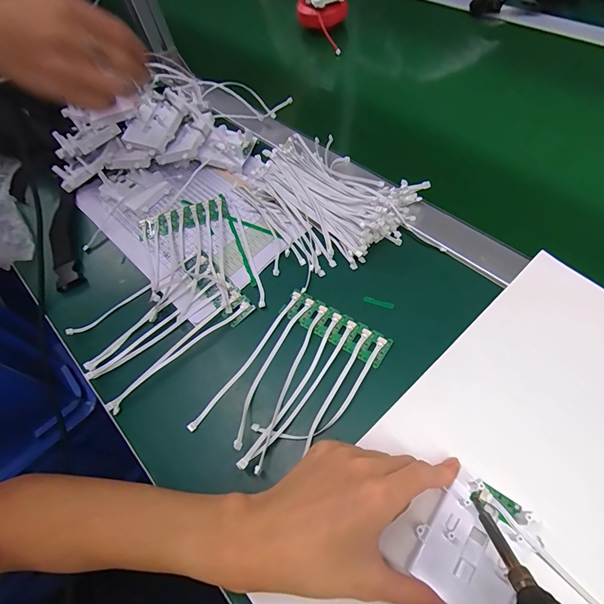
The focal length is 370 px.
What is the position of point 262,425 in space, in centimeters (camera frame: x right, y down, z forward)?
(-3.4, 10.6, 31.4)

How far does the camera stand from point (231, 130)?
0.493 metres

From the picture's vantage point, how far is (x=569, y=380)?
12.98 inches

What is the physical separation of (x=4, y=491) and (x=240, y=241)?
310mm

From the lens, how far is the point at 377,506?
0.734ft

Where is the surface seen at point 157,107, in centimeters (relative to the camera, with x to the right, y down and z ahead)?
(-18.9, -25.3, 47.5)

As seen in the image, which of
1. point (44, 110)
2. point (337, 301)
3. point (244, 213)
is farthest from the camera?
point (44, 110)

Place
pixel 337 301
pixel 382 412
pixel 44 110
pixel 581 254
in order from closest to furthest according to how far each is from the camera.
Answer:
1. pixel 382 412
2. pixel 337 301
3. pixel 44 110
4. pixel 581 254

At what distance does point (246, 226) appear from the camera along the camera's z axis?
430 mm

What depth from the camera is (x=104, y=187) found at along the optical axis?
18.71 inches

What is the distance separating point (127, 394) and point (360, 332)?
0.226 meters

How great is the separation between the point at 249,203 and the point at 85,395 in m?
0.359

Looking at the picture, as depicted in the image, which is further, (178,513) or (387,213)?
(387,213)

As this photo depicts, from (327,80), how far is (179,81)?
0.493 meters

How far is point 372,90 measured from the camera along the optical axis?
3.052 feet

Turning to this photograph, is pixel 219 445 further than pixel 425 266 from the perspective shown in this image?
No

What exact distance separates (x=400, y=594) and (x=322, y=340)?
0.638 feet

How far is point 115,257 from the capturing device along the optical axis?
1.423 feet

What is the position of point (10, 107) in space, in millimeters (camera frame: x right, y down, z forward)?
(-385, -257, 482)

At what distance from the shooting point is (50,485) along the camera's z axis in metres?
0.300

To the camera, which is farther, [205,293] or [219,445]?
[205,293]

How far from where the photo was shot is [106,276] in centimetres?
42.3

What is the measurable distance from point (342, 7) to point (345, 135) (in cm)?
41.0
